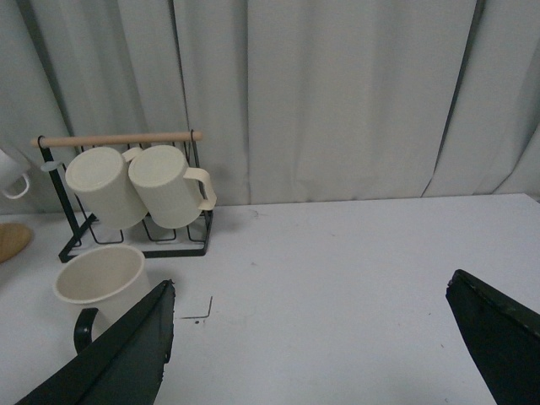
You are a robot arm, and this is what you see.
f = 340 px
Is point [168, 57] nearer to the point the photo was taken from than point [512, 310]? nope
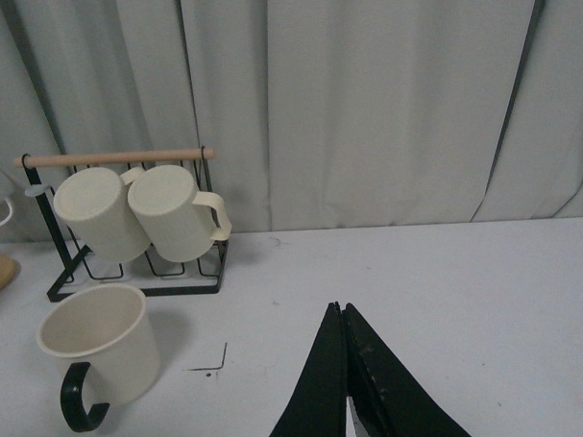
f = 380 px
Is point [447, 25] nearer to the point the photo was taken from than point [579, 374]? nope
